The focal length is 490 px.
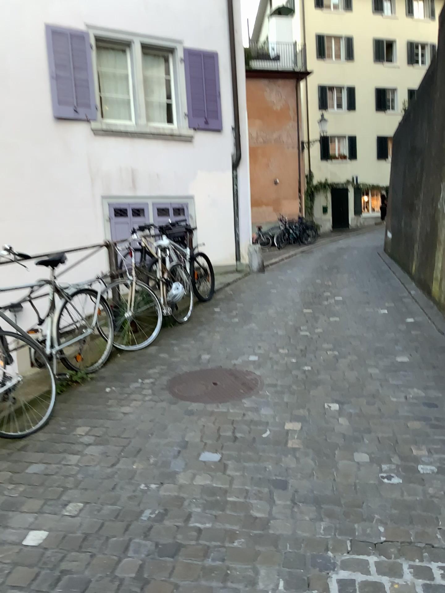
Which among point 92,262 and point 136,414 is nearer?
point 136,414

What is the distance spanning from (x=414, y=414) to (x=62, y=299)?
260cm

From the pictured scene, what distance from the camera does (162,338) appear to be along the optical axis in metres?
4.89

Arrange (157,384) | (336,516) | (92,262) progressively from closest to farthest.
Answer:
(336,516) < (157,384) < (92,262)

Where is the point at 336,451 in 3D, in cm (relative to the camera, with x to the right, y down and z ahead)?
(61, 86, 261)

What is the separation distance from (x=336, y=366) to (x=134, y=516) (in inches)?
86.9

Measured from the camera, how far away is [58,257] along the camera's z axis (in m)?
3.74

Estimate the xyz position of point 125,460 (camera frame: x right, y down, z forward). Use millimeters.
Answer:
(-509, 904, 2607)

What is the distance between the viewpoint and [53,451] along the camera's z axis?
8.96ft

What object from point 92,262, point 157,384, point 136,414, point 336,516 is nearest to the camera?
point 336,516

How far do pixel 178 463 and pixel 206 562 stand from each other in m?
0.74

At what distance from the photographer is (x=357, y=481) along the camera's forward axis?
91.7 inches

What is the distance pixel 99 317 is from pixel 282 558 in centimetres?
279

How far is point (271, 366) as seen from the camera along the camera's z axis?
3.98 metres

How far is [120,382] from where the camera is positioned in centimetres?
378

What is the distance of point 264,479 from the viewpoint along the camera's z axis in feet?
7.79

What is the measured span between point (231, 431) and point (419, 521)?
1157 millimetres

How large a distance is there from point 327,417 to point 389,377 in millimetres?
837

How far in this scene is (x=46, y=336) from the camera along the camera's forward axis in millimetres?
3547

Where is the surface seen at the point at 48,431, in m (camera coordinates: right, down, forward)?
(-1.05, 0.85, 2.98)

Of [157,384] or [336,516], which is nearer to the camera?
[336,516]

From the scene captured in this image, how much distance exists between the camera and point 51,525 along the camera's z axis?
2.11 m
